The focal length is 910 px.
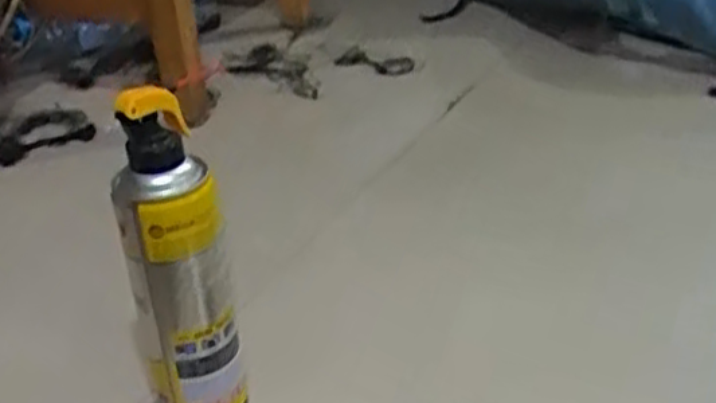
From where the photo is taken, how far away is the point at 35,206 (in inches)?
40.20

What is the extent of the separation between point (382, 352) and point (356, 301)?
0.278ft

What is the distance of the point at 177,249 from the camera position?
1.845 feet

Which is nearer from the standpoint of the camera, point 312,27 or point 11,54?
point 11,54

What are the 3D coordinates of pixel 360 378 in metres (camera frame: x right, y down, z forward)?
(0.004, 0.251, 1.282)

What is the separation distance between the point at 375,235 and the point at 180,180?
26.76 inches

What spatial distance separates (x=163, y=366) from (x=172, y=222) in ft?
0.351

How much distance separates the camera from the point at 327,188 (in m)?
1.229

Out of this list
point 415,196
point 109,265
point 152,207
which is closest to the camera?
point 152,207

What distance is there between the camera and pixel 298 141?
121.9 centimetres

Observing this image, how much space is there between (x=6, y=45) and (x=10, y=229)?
0.745ft

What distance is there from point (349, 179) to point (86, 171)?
35.1cm

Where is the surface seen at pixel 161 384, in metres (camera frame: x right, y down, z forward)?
(-0.135, 0.126, 0.620)

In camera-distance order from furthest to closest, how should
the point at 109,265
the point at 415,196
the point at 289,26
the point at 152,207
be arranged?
1. the point at 289,26
2. the point at 415,196
3. the point at 109,265
4. the point at 152,207

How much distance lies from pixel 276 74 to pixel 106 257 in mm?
376

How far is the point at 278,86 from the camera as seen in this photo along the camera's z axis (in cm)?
122.0

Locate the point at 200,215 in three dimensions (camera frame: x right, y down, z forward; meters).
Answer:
(-0.098, 0.009, 0.566)

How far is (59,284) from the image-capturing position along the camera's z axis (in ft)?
3.237

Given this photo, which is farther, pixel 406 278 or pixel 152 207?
pixel 406 278

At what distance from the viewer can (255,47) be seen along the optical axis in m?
1.353

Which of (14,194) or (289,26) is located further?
(289,26)

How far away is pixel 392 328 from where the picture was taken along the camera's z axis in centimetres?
127.3

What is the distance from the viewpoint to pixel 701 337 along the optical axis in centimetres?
109.7
